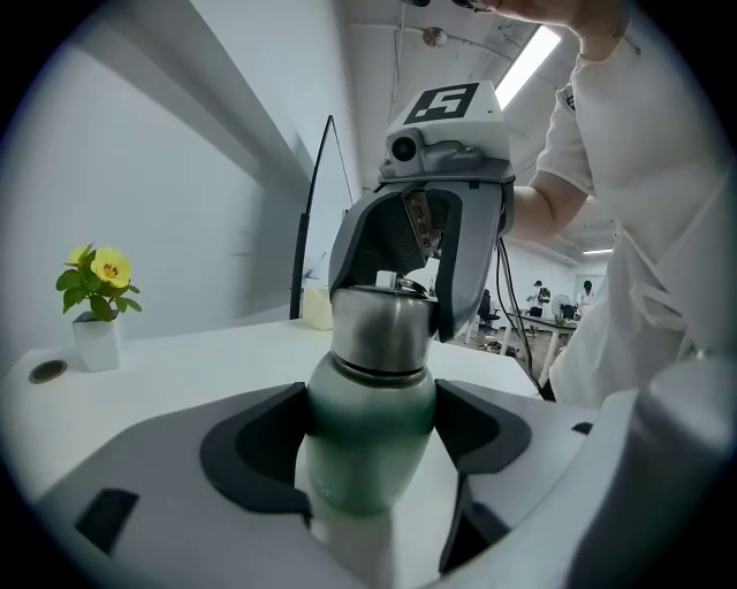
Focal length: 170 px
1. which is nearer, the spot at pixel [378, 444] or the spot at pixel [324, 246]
the spot at pixel [378, 444]
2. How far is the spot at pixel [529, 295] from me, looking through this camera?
roughly 175.6 inches
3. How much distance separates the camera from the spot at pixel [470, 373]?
roughly 11.3 inches
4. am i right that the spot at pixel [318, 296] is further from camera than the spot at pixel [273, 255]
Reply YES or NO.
NO
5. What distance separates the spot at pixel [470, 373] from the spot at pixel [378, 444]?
roughly 11.6 inches
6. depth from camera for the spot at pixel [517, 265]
roughly 177.2 inches
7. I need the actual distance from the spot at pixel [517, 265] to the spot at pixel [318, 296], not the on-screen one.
roughly 252.6 inches
